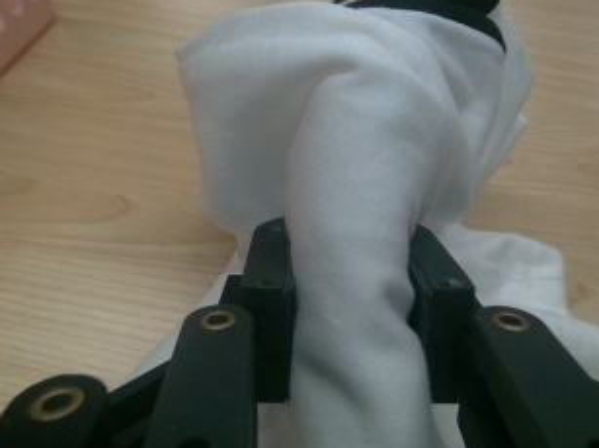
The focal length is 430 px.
**Question:** What is the depth value of the white cloth at (359, 147)?
**Answer:** roughly 8 centimetres

**Question:** Find the distance between the surface at (295, 334) and the camera.
**Answer:** roughly 8 centimetres

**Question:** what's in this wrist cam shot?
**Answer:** A black two-fingered gripper is holding a bunched-up piece of white fabric over a light wood-grain surface, with a bit of something pink in the top left corner and something black at the top.

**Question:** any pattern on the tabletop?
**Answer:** Yes, it has a wood-grain pattern.

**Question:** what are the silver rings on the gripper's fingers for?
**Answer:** The rings on the gripper are brass-coloured rather than silver, and they look like part of its pivot joints.

